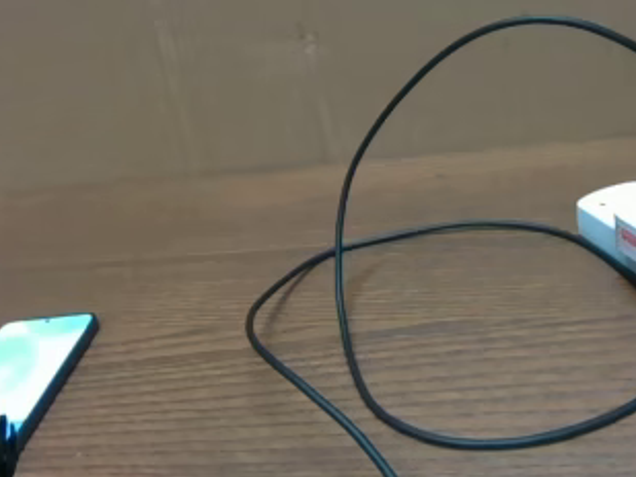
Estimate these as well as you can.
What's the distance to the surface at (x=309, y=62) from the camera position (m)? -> Approx. 0.609 meters.
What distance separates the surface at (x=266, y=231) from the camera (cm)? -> Approx. 55.4 centimeters.
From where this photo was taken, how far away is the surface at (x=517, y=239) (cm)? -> Approx. 46.6 centimeters.
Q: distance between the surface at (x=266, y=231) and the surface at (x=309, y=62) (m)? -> Approx. 0.169 meters.
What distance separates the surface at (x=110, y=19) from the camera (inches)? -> Approx. 24.9 inches.
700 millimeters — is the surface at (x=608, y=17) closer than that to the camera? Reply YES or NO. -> YES.
